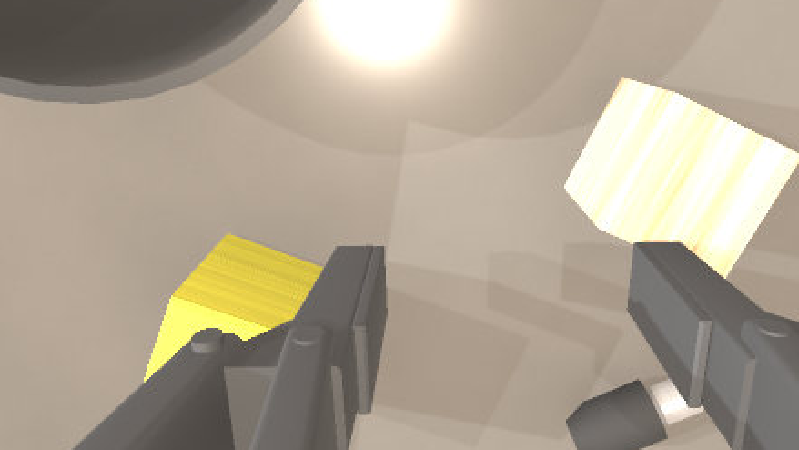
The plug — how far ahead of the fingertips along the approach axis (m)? 0.017 meters
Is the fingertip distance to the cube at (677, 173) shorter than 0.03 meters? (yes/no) No
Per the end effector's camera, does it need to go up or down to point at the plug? Down
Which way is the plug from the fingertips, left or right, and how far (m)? 0.037 meters to the right
